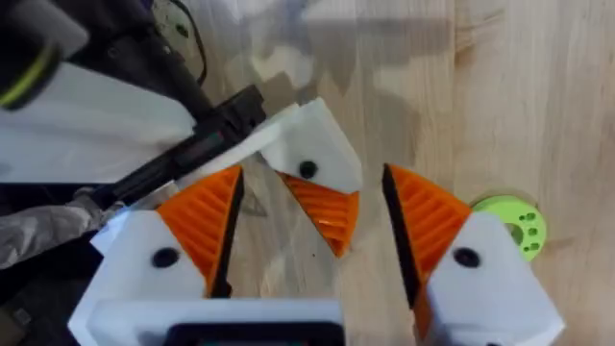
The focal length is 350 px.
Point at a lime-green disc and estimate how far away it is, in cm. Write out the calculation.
Location: (522, 217)
Opposite edges: (492, 197), (543, 245)
Span in the image = sqrt((543 - 492)^2 + (245 - 197)^2) = 70 px
Physical span: about 7.9 cm
Distance from the camera = focal length * physical span / span in the image = 350 * 7.9 / 70 = 39.5 cm
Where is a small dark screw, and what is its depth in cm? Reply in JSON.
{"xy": [165, 258], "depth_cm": 12.6}
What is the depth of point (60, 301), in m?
1.509
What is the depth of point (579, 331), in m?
0.444
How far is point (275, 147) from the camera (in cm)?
18.9
